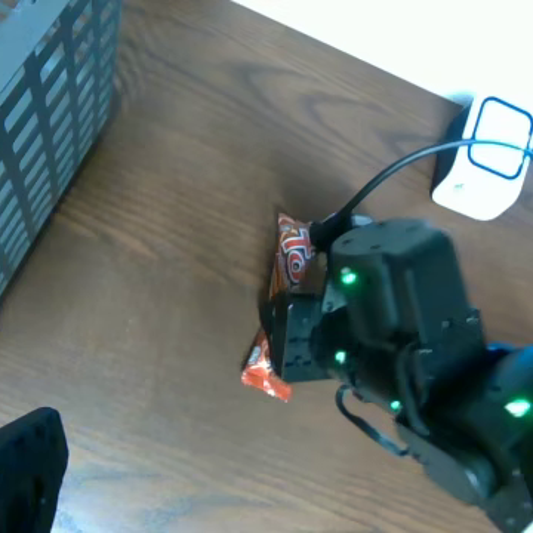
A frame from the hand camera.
For the fingers to line up with the orange printed packet @ (x=295, y=250), the hand should shift 5 mm to the right.
The z-distance from the camera to the orange printed packet @ (x=295, y=250) is 476 mm.
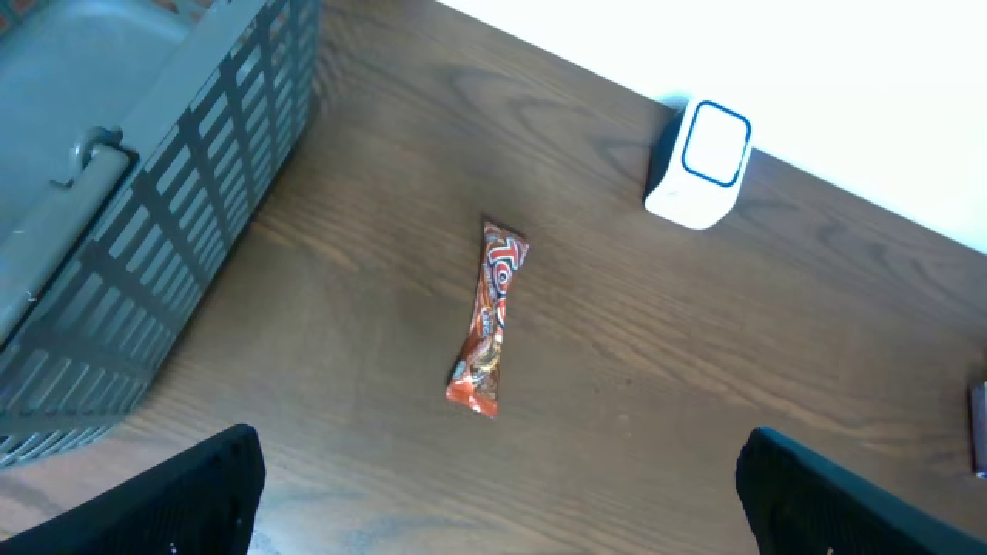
For the fingers to line up with the orange printed packet @ (x=471, y=390), the hand should shift 23 mm to the left.
The z-distance from the camera to the orange printed packet @ (x=471, y=390) is 454 mm.
